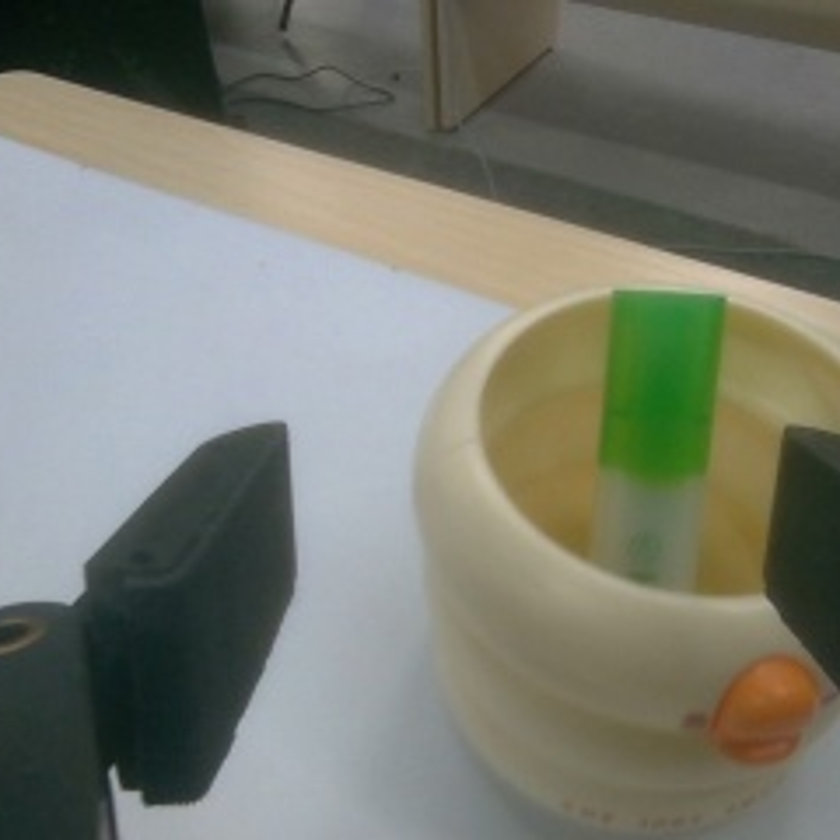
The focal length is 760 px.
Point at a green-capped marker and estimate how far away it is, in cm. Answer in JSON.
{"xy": [659, 435], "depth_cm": 16.1}
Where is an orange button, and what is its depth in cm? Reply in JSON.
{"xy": [761, 705], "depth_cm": 11.8}
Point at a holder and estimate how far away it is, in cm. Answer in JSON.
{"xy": [631, 614], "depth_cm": 12.2}
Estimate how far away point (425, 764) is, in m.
0.203
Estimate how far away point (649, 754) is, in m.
0.141
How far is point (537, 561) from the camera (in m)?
0.128
